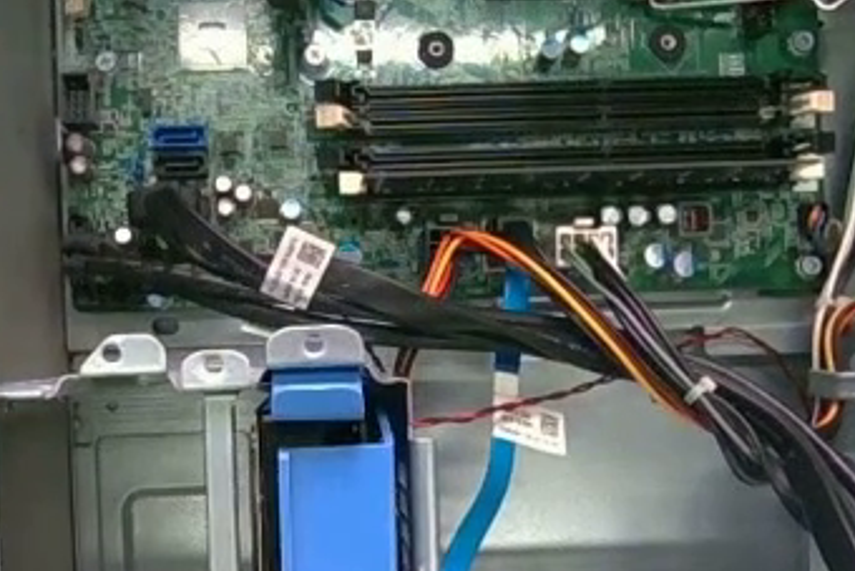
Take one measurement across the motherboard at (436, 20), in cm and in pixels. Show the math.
Physical size ≈ 24.6 cm
Edge pixels: (59, 20), (818, 20)
Apparent size = 818 - 59 = 759 px
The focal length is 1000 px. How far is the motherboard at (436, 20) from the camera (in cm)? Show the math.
Distance = focal length · physical size / apparent size = 1000 · 24.6 / 759 = 32.4 cm
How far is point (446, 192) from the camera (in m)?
0.312
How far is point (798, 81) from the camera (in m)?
0.313
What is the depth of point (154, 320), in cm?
32.9
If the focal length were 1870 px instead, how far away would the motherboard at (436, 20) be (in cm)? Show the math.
Distance = focal length · physical size / apparent size = 1870 · 24.6 / 759 = 60.6 cm
